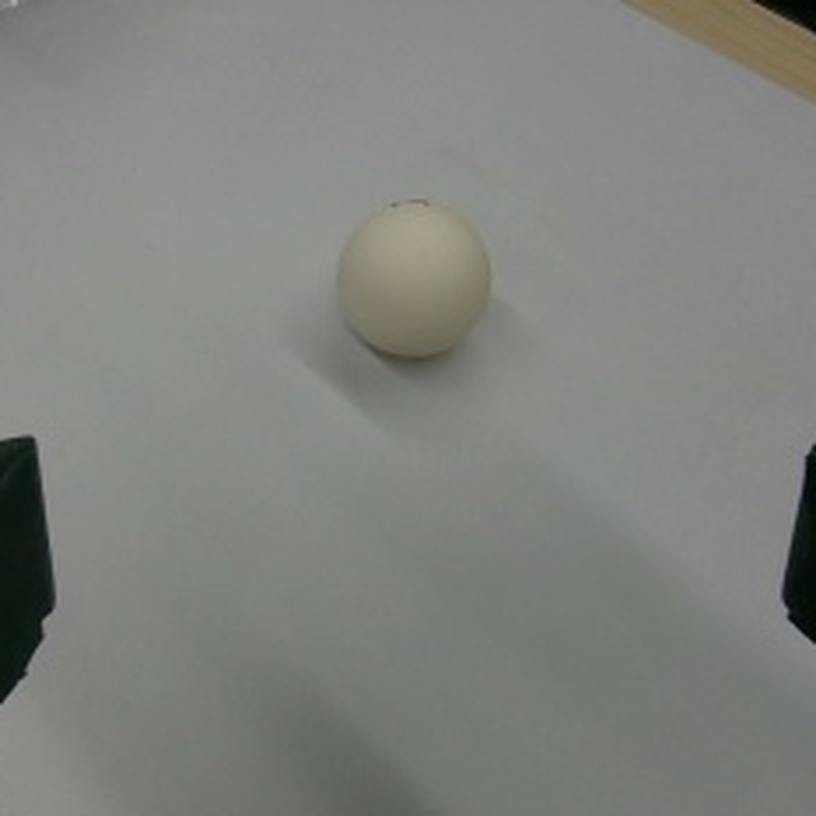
Prompt: How far should the jaws open to grab the ball at (411, 278)?
Response: 0.039 m

Prompt: what depth is the ball at (411, 278) at
Response: 0.186 m

